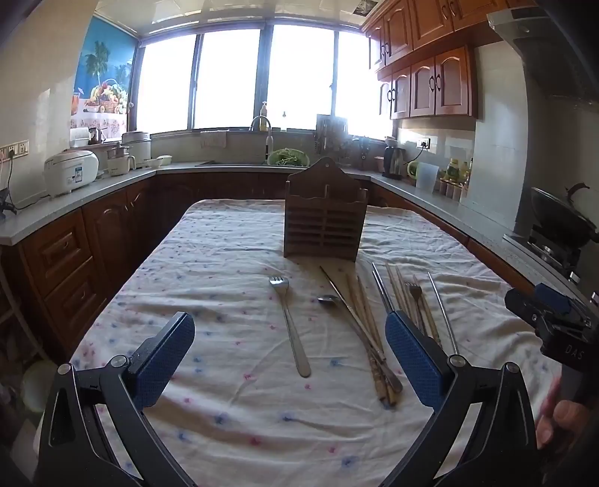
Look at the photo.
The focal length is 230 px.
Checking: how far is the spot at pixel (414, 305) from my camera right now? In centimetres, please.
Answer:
30.6 centimetres.
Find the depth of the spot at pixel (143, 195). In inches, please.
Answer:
46.6 inches.
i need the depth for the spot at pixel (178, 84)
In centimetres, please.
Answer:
162.7 centimetres.
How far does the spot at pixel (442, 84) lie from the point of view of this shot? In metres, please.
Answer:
0.825 metres.
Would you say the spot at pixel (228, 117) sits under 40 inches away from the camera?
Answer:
No.
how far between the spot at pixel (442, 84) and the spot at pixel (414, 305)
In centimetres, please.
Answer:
130.0 centimetres.
